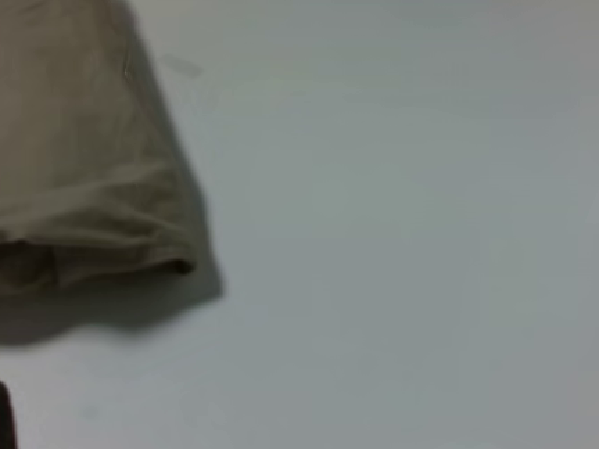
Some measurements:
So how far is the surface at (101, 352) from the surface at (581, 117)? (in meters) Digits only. 0.333
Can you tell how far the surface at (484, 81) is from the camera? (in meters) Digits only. 0.568
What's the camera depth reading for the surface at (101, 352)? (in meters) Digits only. 0.434
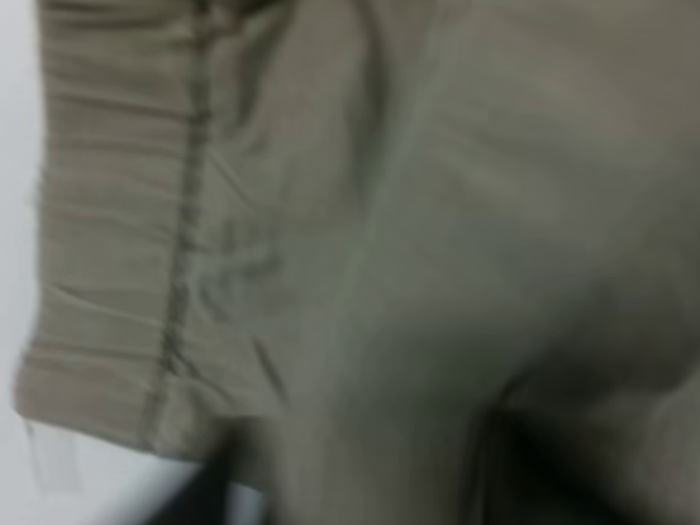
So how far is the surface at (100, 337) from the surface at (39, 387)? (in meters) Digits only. 0.024
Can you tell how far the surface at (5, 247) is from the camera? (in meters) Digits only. 0.235
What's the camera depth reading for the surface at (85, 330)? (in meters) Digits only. 0.246
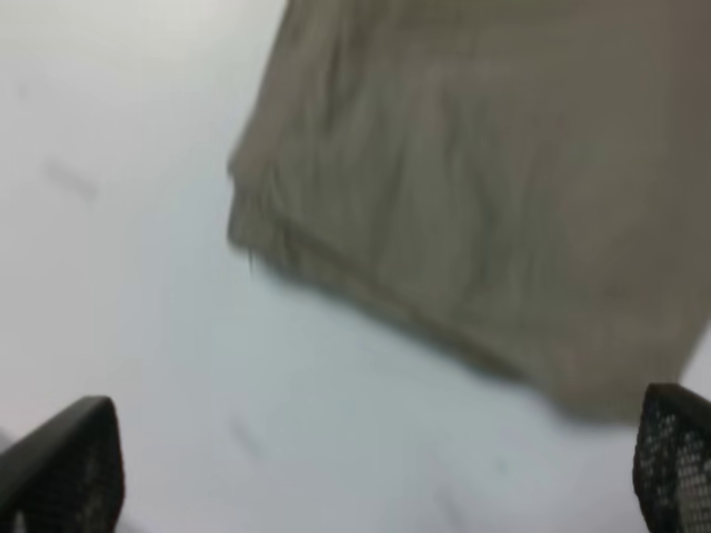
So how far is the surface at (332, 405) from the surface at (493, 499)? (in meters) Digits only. 0.104
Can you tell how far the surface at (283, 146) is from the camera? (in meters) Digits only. 0.355
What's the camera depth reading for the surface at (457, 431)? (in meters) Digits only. 0.377
